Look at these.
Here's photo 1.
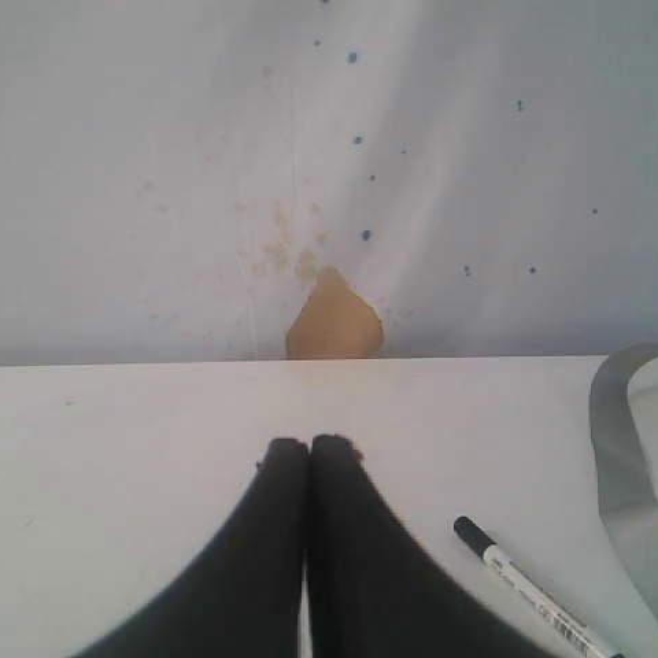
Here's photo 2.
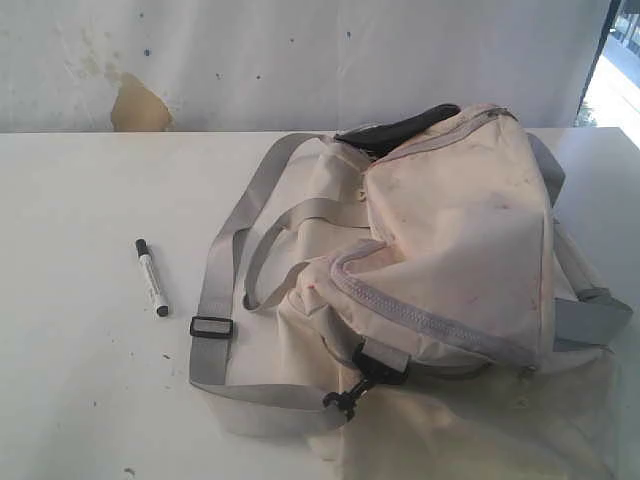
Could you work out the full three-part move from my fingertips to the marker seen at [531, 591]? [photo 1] right by 12.8 cm, down by 21.7 cm, forward by 20.1 cm
